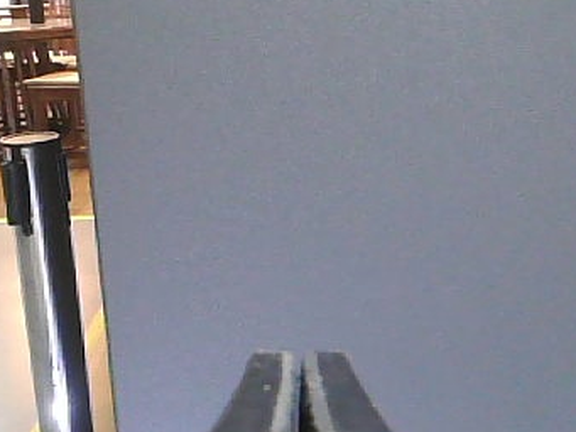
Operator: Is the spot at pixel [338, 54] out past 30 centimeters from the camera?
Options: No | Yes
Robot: Yes
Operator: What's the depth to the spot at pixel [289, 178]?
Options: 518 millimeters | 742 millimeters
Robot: 518 millimeters
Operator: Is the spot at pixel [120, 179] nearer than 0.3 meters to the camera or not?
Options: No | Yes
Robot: No
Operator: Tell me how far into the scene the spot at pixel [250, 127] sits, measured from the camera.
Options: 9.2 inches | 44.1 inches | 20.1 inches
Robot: 20.1 inches
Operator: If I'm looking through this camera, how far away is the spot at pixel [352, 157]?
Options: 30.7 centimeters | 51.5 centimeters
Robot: 51.5 centimeters
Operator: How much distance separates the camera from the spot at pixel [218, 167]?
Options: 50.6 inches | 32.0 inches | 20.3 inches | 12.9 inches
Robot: 20.3 inches
